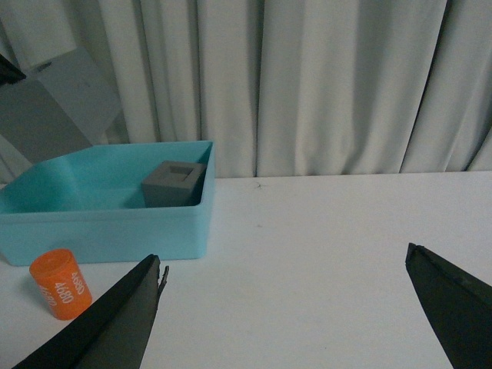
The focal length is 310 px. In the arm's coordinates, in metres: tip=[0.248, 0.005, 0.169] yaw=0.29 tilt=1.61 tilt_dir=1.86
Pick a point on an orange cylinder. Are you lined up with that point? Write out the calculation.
Orange cylinder: at (55, 272)
Spot straight below the gripper: below the picture
Gap right in the picture ≈ -0.232 m
Gap up in the picture ≈ 0.184 m
Picture right, in the arm's axes = (cos(yaw), sin(yaw)) = (cos(0.29), sin(0.29)) = (0.958, 0.286)
Picture up, in the arm's axes = (-sin(yaw), cos(yaw)) = (-0.286, 0.958)
Move = gap right × picture right + gap up × picture up = -0.232 × (0.958, 0.286) + 0.184 × (-0.286, 0.958) = (-0.275, 0.110) m
Target = tip + move = (0.248, 0.005) + (-0.275, 0.110) = (-0.027, 0.115) m
Distance to move = √((-0.275)² + 0.110²) = 0.296 m
Lined up (within 0.02 m)? 0.296 ≥ 0.02, so no
